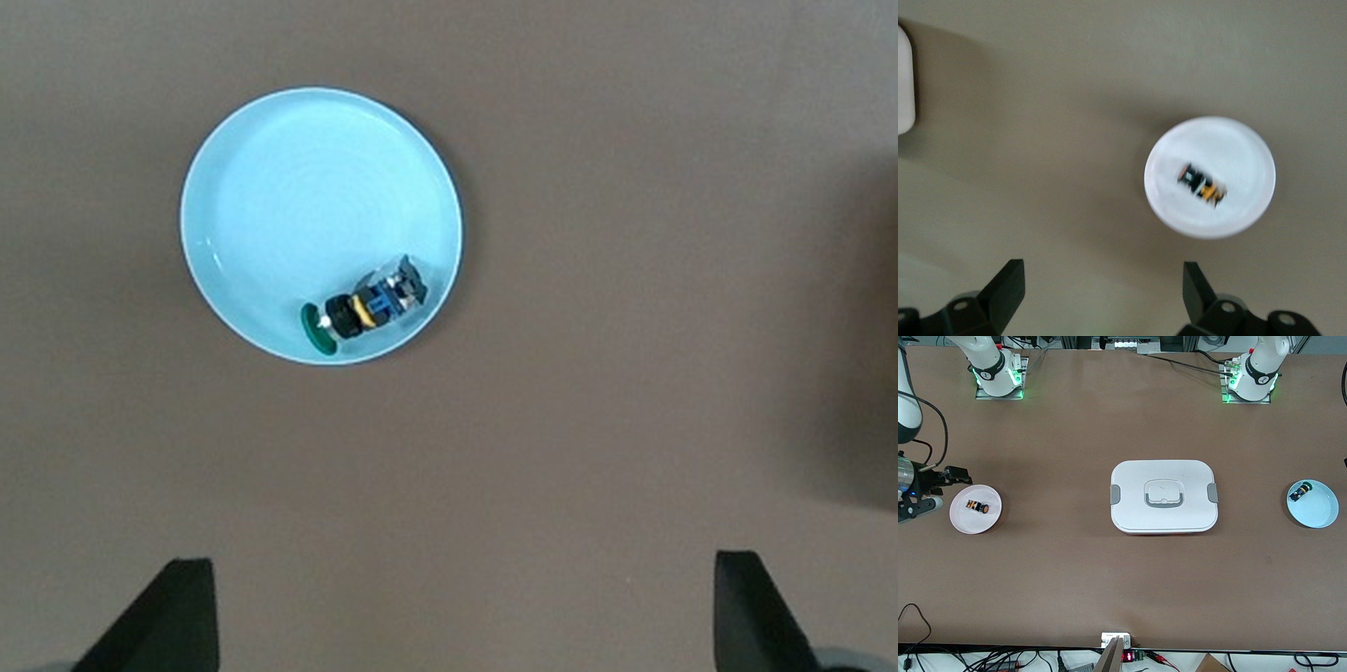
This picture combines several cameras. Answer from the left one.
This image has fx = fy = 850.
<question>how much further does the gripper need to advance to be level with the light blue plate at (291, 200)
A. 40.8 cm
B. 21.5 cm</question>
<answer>A</answer>
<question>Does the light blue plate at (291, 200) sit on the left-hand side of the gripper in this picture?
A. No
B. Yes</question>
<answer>B</answer>
